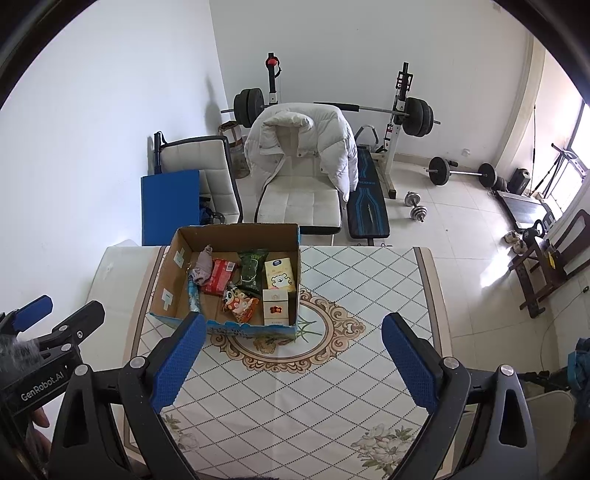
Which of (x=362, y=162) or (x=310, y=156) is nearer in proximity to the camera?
(x=310, y=156)

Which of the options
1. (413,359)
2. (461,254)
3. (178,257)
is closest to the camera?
(413,359)

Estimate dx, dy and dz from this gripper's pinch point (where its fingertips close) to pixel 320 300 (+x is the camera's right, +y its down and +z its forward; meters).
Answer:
(0.070, 0.087, 0.429)

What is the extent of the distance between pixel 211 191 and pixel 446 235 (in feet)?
5.669

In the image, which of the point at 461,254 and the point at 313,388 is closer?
the point at 313,388

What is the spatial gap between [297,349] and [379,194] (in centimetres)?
141.8

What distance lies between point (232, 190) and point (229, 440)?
3.311ft

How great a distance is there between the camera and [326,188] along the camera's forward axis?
124.0 cm

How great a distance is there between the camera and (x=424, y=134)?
1.370 metres

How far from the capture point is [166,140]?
40.31 inches

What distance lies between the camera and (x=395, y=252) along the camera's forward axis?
2.050ft

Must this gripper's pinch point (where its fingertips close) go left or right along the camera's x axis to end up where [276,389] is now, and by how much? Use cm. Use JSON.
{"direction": "left", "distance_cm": 3.8}

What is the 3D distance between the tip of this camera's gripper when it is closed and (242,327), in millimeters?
319

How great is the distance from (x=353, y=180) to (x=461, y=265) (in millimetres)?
1045

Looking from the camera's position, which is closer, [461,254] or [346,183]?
[346,183]

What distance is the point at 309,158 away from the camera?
1207 mm

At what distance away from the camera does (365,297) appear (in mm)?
554

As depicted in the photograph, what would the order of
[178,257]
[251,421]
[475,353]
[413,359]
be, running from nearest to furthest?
[413,359] → [251,421] → [178,257] → [475,353]

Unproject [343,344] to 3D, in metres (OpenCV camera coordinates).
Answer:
(0.119, 0.220, 0.491)

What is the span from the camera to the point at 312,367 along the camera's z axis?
0.465 meters

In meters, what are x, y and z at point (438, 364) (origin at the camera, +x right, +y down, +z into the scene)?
(0.059, 0.046, 0.069)

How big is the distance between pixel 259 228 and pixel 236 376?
366mm

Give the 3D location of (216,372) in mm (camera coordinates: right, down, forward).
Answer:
(-180, 289, 462)

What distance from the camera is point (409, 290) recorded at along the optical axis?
0.556m

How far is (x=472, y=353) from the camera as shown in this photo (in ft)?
3.273

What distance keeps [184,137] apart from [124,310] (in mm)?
1135

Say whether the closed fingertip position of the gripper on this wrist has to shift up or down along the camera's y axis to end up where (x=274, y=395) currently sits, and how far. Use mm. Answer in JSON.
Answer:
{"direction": "down", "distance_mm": 286}
